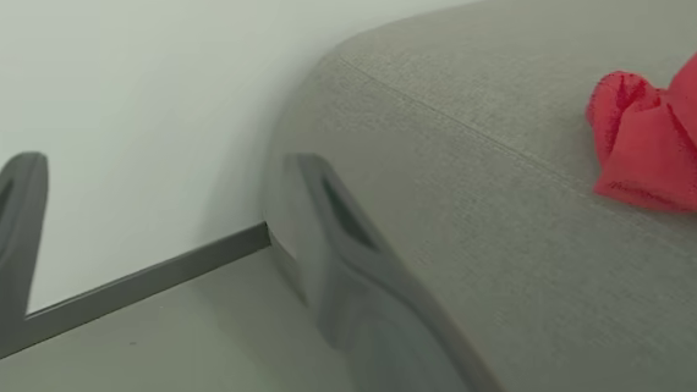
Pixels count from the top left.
Does the gap between the lens and point 417,183 exceed 1.2 metres? Write 1 for yes and 0 for no. 0
Of the two, point 378,305 and point 70,196, which one is farther back? Point 70,196
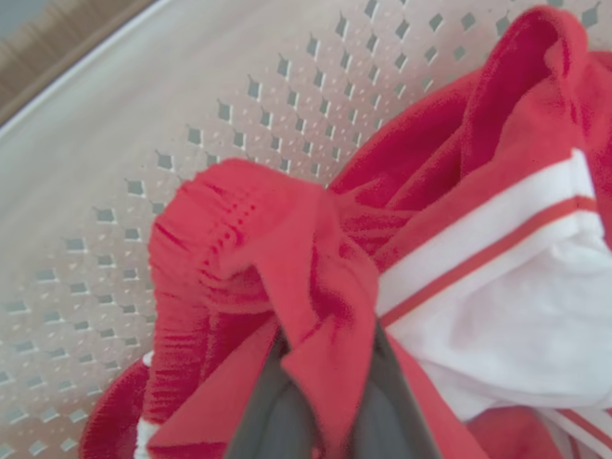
Does the gap between the lens and the perforated basket wall seen at 25,274 exceed 0.069 metres? Write 1 for yes and 0 for no. 1
Of the two, point 512,141 and point 363,99, which one is farther back? Point 363,99
